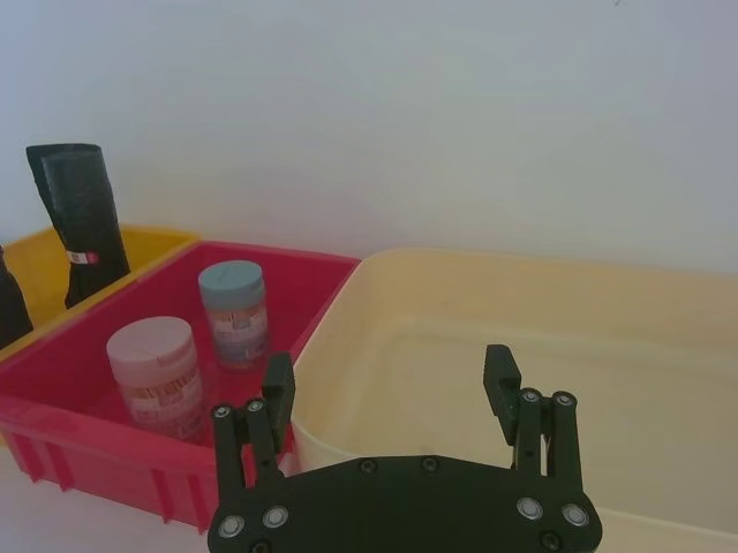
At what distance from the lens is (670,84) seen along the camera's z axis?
308mm

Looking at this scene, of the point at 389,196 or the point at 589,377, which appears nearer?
the point at 589,377

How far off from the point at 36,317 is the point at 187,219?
0.574 feet

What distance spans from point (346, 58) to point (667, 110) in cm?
24.4

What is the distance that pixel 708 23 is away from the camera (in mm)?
286

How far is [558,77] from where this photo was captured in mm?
328

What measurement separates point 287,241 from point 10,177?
37.8 centimetres

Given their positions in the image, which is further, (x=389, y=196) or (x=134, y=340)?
(x=389, y=196)

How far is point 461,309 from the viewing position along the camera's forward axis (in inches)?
16.91

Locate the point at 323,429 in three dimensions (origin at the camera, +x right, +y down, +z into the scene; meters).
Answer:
(-0.033, 0.108, 0.318)

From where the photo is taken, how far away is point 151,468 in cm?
21.9

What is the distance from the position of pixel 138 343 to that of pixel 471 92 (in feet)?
0.976

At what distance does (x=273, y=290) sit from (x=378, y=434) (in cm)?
18.3

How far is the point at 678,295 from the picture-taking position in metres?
0.360

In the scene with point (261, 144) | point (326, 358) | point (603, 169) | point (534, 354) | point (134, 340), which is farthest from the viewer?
point (261, 144)

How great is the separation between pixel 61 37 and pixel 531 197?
1.557ft

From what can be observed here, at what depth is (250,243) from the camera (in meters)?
0.495

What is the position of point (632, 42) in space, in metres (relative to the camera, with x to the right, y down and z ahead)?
(0.177, -0.159, 0.303)

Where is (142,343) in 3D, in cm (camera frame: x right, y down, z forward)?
(-13.9, 4.1, 27.4)

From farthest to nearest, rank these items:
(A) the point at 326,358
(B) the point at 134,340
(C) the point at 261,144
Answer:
(C) the point at 261,144 > (A) the point at 326,358 > (B) the point at 134,340

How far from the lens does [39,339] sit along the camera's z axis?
301 millimetres

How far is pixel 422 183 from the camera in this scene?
0.403 m

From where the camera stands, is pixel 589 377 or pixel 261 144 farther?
pixel 261 144
